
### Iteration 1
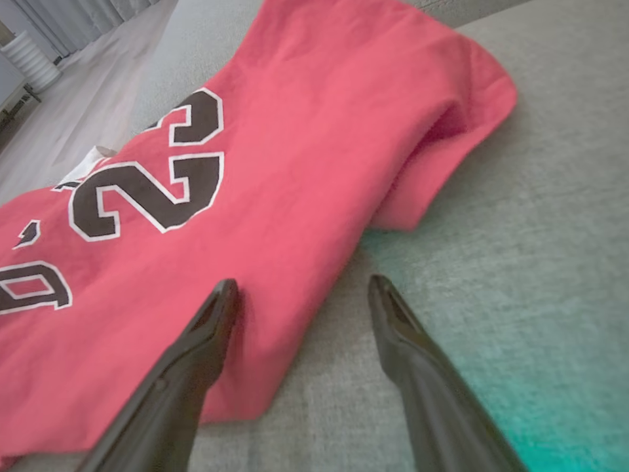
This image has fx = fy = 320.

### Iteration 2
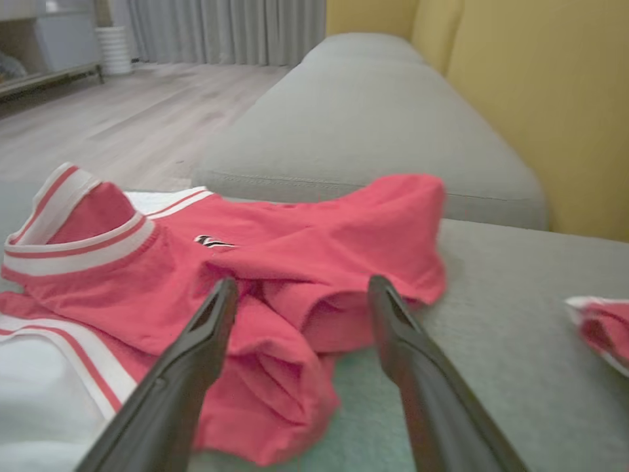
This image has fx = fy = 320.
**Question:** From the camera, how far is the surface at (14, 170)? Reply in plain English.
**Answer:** 49.2 in.

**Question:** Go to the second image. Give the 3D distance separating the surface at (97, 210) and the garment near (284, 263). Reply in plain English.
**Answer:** About 5.1 in, straight-line.

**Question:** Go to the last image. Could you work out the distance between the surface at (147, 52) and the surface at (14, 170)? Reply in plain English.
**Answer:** My estimate is 108.6 in.

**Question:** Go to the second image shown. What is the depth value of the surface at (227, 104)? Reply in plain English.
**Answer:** About 82.9 in.

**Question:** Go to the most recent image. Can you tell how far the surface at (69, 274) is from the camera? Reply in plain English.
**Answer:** It's about 7.3 in away.

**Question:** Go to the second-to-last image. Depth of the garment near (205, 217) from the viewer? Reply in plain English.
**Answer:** The depth is 5.5 in.

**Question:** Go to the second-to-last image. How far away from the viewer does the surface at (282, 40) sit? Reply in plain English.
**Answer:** About 7.5 in from the camera.

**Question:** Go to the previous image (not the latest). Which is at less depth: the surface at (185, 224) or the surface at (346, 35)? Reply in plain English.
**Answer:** The surface at (185, 224) is closer to the camera.

